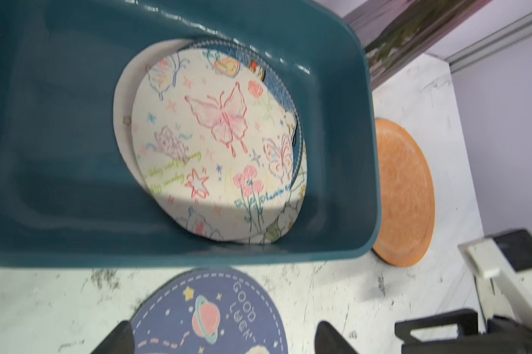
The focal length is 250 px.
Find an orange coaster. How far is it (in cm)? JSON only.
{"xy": [401, 245], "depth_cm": 37.1}
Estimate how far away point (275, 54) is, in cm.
30.6
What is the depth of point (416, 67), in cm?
48.6
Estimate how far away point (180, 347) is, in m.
0.221
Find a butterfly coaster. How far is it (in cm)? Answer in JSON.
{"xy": [208, 115], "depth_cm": 24.6}
